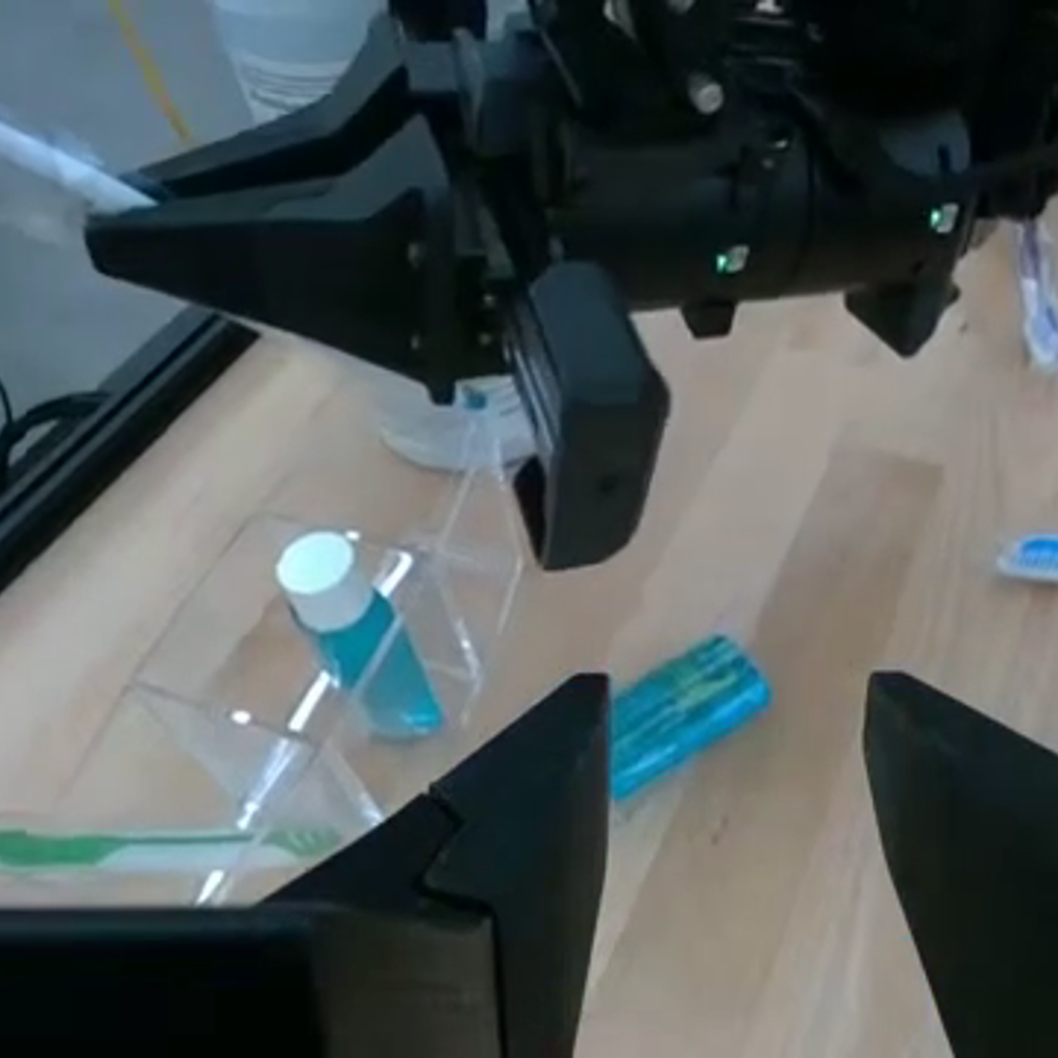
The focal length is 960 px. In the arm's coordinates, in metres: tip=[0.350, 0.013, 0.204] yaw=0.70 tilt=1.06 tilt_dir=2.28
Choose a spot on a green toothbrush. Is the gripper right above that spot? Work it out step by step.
Green toothbrush: pixel (7, 847)
Where the gripper would land: below the picture
Error right in the picture ≈ -0.167 m
Error up in the picture ≈ 0.035 m
Picture right, in the arm's axes = (cos(yaw), sin(yaw)) = (cos(0.70), sin(0.70)) = (0.765, 0.644)
Picture up, in the arm's axes = (-sin(yaw), cos(yaw)) = (-0.644, 0.765)
Move = error right · picture right + error up · picture up = -0.167 · (0.765, 0.644) + 0.035 · (-0.644, 0.765) = (-0.150, -0.081) m
Target = tip + move = (0.350, 0.013) + (-0.150, -0.081) = (0.200, -0.068) m
Length of the move = √((-0.150)² + (-0.081)²) = 0.170 m
Lined up (within 0.02 m)? 0.170 ≥ 0.02, so no
